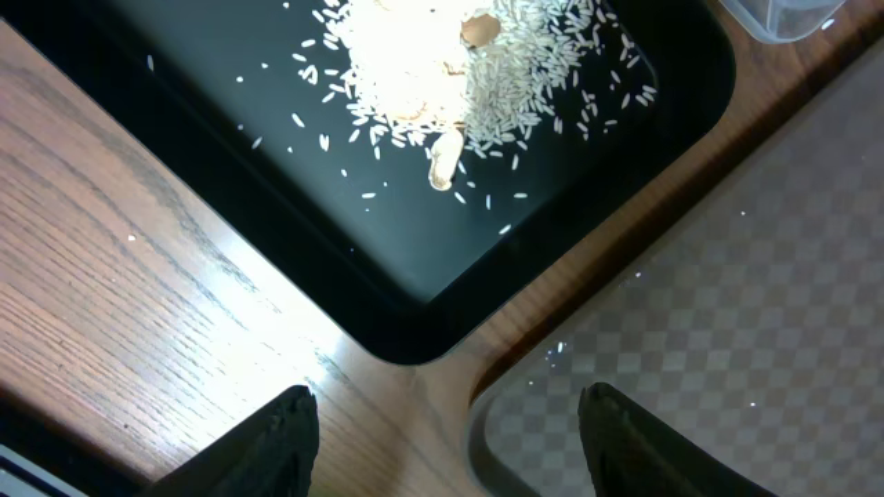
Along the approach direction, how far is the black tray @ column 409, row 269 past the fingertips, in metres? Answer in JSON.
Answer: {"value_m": 0.13}
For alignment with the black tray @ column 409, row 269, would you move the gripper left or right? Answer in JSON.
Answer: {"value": "left"}
